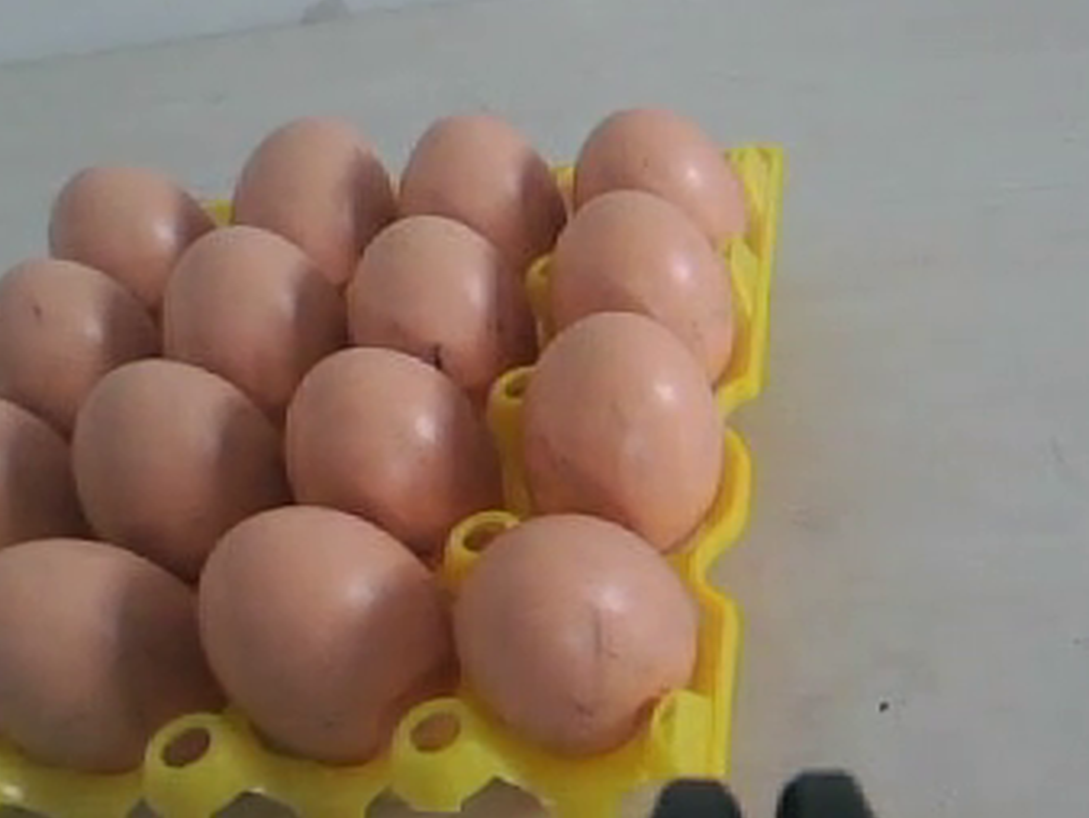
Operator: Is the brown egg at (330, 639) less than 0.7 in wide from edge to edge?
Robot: No
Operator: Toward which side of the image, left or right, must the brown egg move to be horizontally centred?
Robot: Right
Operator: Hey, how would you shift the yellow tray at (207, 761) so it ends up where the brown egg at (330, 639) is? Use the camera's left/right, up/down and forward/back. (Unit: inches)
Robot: 0.9 in right / 0.9 in up / 0.0 in back
